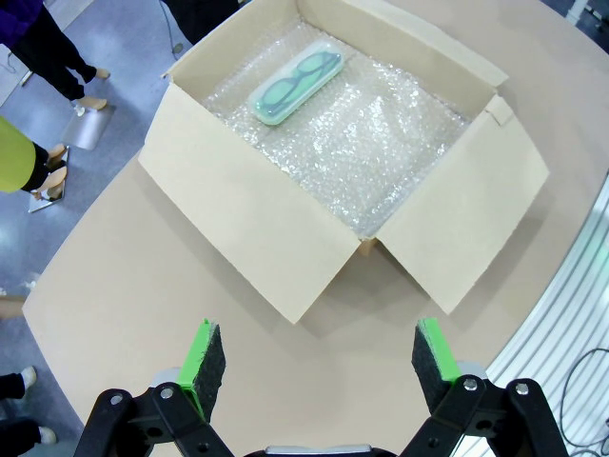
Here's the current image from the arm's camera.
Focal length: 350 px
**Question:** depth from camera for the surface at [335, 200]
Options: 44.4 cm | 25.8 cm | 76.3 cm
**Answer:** 44.4 cm

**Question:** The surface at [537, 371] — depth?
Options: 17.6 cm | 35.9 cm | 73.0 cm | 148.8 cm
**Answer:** 35.9 cm

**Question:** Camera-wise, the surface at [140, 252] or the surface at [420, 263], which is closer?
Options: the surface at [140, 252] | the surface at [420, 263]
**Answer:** the surface at [420, 263]

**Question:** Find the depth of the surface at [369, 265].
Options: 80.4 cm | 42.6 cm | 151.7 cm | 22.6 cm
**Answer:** 42.6 cm

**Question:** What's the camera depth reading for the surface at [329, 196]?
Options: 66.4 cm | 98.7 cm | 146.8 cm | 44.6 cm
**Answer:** 44.6 cm

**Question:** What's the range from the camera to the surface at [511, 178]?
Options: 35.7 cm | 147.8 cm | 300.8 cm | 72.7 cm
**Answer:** 35.7 cm

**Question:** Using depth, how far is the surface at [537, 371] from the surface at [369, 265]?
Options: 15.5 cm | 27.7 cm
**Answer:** 27.7 cm

